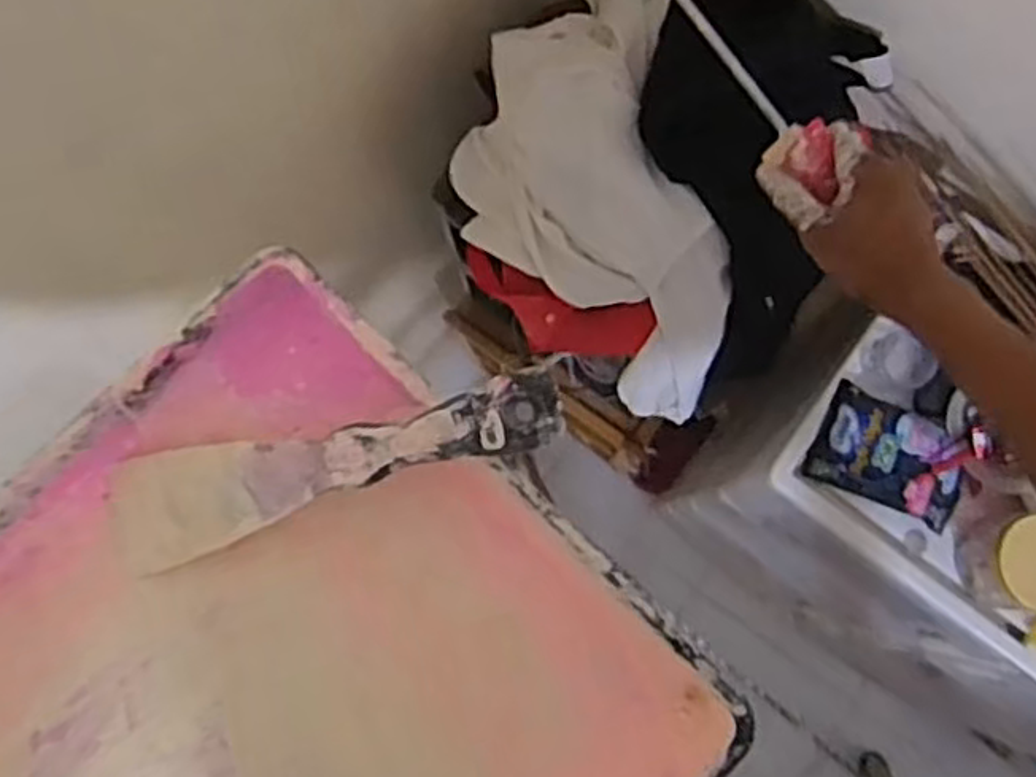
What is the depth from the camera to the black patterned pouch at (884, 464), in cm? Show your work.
Edges: (819, 426), (961, 493)
Real size across the view: about 16.4 cm
Apparent size = sqrt((961 - 819)^2 + (493 - 426)^2) = 157 px
Focal length: about 1000 px
Distance = focal length * real size / apparent size = 1000 * 16.4 / 157 = 104.5 cm
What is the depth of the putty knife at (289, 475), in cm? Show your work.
Edges: (114, 527), (553, 380)
Real size across the view: about 18.6 cm
Apparent size = sqrt((553 - 114)^2 + (527 - 380)^2) = 463 px
Distance = focal length * real size / apparent size = 1000 * 18.6 / 463 = 40.2 cm
